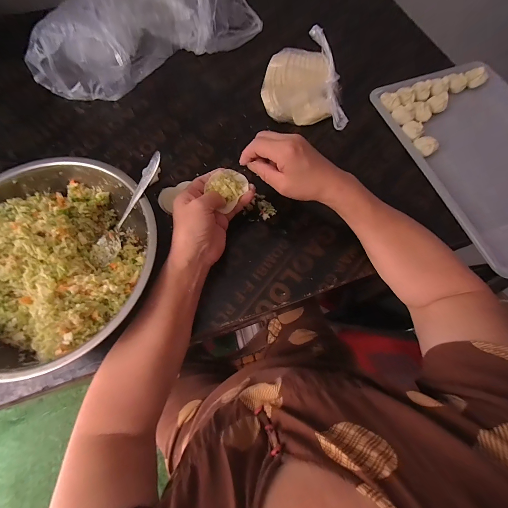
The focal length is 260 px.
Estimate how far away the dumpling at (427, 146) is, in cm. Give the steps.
Edges: (416, 138), (431, 155)
Actual span ~ 3.6 cm
Span in pixels = sqrt((431 - 416)**2 + (155 - 138)**2) = 23 px
Depth = focal length * actual span / span in pixels = 260 * 3.6 / 23 = 40.7 cm
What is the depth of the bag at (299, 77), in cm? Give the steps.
Edges: (314, 25), (313, 124)
Actual span ~ 16.7 cm
Span in pixels = sqrt((314 - 313)**2 + (124 - 25)**2) = 99 px
Depth = focal length * actual span / span in pixels = 260 * 16.7 / 99 = 43.9 cm
